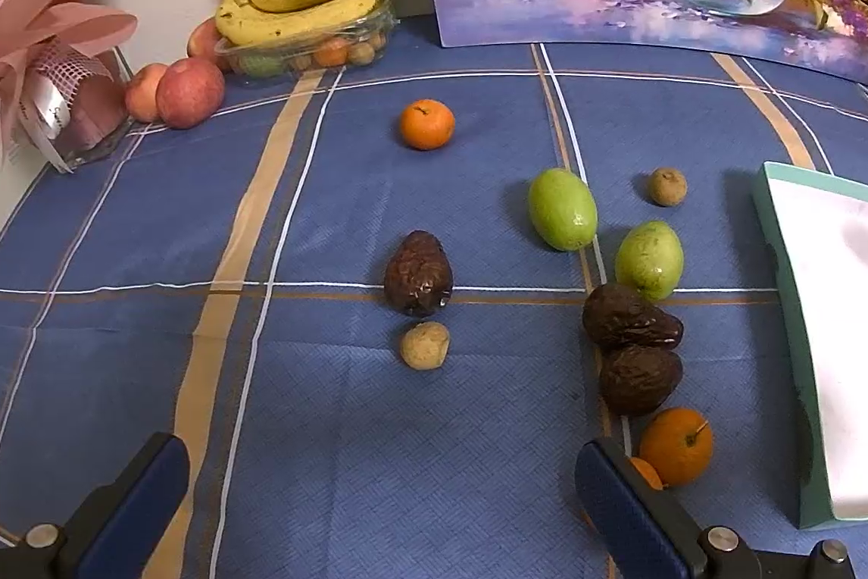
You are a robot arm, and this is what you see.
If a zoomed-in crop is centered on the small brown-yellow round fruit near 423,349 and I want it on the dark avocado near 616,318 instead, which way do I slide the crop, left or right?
right
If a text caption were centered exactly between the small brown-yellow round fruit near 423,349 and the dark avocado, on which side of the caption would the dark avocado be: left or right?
right
